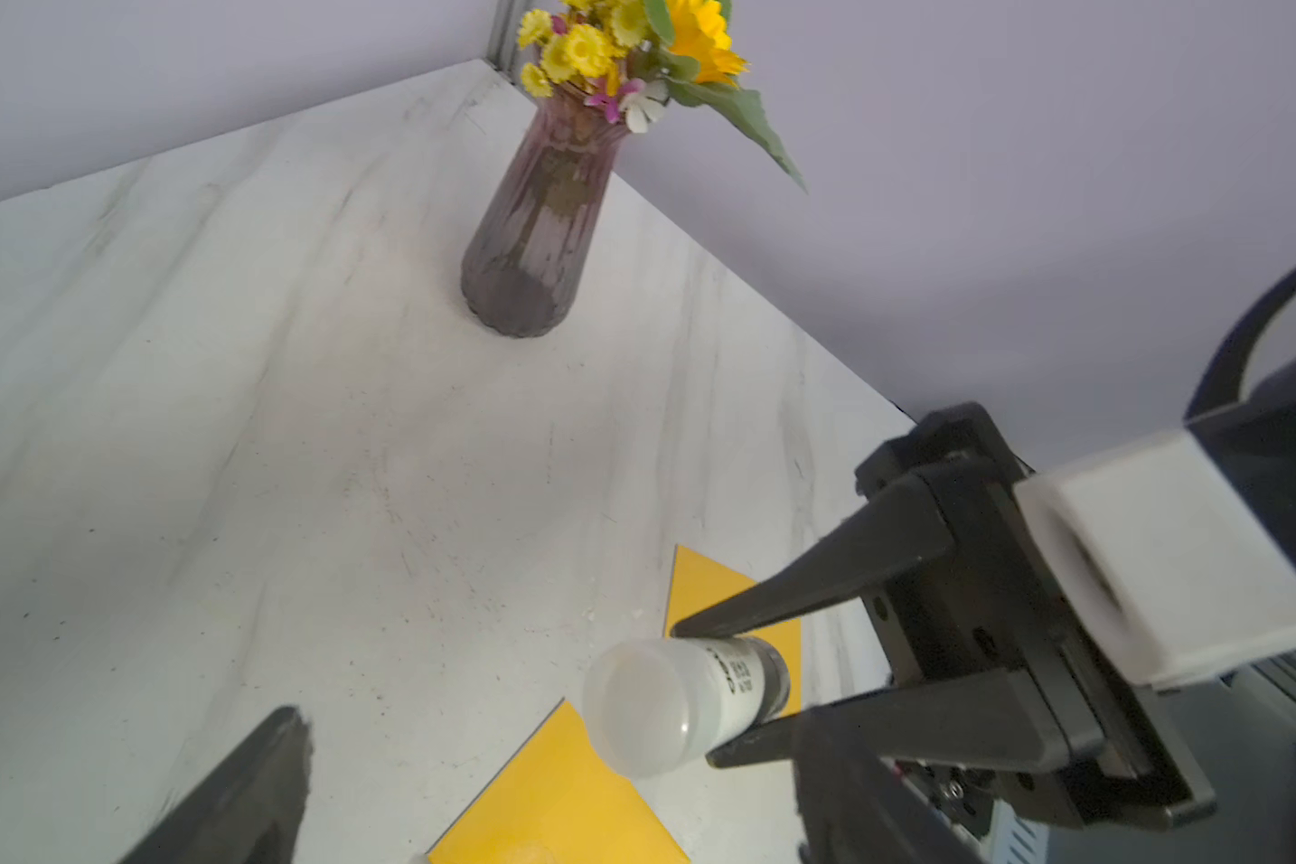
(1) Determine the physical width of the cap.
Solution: Something like 2.4 cm.
